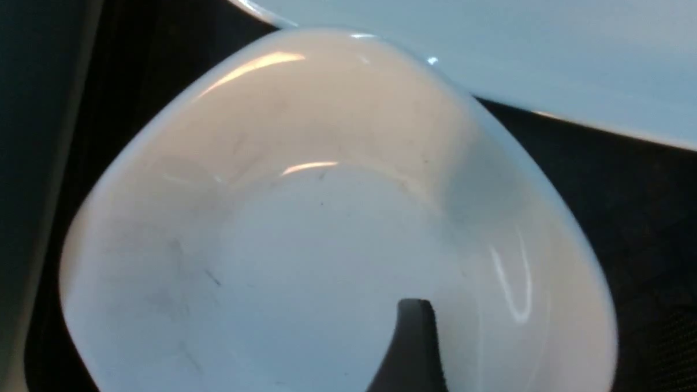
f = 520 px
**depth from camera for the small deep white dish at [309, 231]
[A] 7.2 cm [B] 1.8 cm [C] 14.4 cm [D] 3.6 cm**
[C] 14.4 cm

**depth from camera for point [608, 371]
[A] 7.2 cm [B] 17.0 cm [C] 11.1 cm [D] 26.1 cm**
[C] 11.1 cm

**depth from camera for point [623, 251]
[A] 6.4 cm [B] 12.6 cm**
[B] 12.6 cm

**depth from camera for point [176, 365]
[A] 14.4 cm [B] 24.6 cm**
[A] 14.4 cm

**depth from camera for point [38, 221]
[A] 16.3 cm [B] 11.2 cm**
[A] 16.3 cm

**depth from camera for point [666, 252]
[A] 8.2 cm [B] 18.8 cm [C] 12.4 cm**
[C] 12.4 cm

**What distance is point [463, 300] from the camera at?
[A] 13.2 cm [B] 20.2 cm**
[A] 13.2 cm

